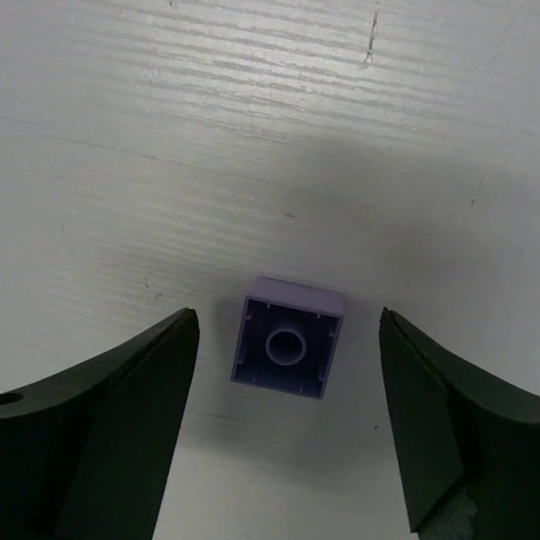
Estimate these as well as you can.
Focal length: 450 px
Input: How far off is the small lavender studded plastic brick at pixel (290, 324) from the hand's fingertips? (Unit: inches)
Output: 0.1 inches
